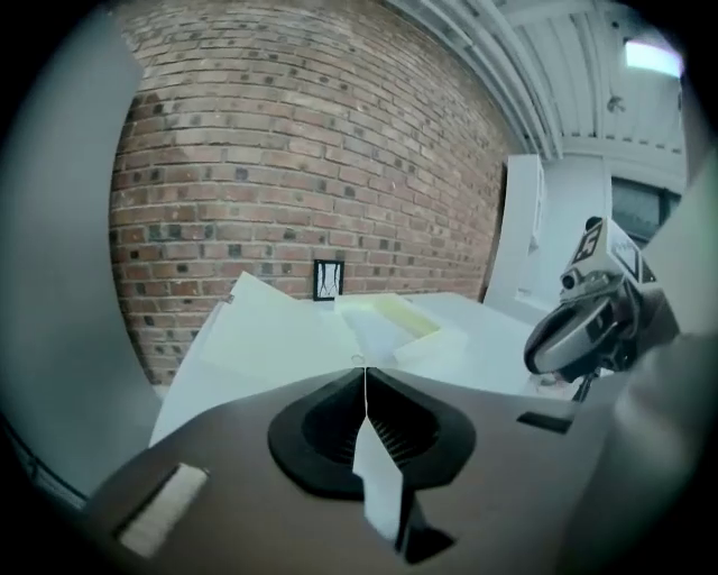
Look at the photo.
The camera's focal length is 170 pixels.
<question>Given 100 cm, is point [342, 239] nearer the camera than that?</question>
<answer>Yes.</answer>
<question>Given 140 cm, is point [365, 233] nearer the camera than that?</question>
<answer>Yes.</answer>
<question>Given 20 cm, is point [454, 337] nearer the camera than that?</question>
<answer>No.</answer>
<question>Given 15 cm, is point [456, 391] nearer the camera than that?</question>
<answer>Yes.</answer>
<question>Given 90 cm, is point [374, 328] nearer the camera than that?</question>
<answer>Yes.</answer>
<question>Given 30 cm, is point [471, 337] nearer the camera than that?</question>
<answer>No.</answer>
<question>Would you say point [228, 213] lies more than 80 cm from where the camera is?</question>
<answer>No.</answer>
